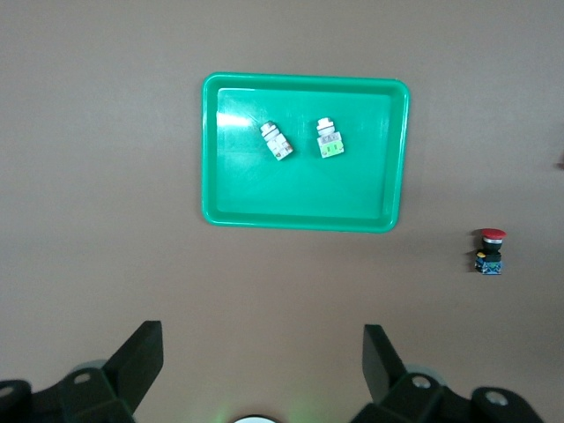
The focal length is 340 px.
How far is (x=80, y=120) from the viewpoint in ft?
1.916

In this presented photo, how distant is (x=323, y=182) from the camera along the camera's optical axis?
60.2cm

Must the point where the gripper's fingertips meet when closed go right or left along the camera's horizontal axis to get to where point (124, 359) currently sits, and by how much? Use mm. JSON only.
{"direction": "left", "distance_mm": 46}

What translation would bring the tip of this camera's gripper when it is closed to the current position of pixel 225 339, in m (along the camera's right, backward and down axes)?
(-0.106, -0.499, 0.180)

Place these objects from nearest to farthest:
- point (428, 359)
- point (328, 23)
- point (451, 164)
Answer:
point (328, 23)
point (451, 164)
point (428, 359)

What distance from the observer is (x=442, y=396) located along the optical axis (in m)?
0.100

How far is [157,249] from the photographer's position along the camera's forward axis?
628mm

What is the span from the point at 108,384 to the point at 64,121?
615 millimetres

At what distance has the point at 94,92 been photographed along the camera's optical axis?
0.575 metres

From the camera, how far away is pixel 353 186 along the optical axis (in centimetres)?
60.2

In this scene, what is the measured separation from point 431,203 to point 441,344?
281 mm

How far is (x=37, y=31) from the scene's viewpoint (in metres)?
0.557

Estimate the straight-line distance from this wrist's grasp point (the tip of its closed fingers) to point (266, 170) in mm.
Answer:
457

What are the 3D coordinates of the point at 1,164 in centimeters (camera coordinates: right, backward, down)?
(-50.2, -60.0, -9.0)

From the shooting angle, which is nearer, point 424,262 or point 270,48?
point 270,48

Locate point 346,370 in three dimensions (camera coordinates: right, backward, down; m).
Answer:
(0.123, -0.673, 0.307)

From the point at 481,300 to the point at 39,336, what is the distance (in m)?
0.860

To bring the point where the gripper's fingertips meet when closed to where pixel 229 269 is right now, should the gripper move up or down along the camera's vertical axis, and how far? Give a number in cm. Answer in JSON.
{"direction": "down", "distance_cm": 3.8}

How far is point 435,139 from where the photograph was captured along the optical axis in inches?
23.02

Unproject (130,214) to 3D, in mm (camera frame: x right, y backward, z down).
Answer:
(-279, -616, -1)

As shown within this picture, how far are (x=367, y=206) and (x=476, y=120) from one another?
0.233m

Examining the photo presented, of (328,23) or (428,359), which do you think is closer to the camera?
(328,23)

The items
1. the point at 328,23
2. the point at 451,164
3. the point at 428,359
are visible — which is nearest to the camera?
the point at 328,23

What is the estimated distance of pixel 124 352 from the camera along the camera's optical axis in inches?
4.82

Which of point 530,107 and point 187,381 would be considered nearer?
point 530,107

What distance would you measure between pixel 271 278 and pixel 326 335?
0.511ft

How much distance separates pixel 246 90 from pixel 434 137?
0.331 metres
